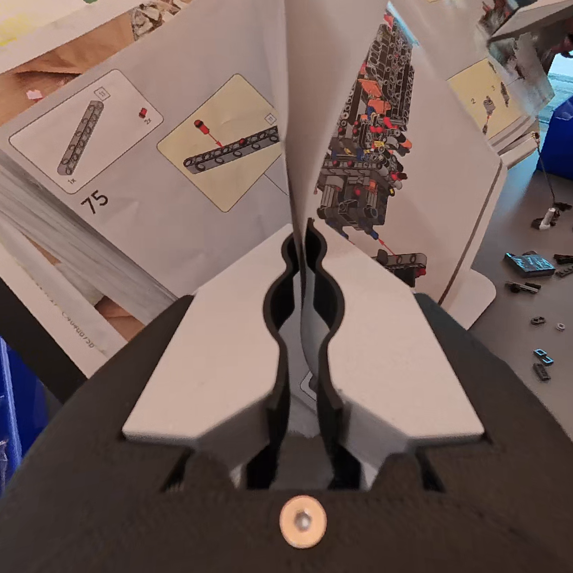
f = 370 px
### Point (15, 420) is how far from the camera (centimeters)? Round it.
It's roughly 22 centimeters from the lens.

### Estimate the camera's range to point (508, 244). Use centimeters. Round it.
Maybe 48 centimeters.

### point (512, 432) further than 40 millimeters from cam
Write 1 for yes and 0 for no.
1

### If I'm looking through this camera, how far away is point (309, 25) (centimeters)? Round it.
Roughly 8 centimeters.

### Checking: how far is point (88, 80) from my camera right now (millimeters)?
It's roughly 159 millimeters from the lens.

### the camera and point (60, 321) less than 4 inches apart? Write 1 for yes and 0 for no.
0

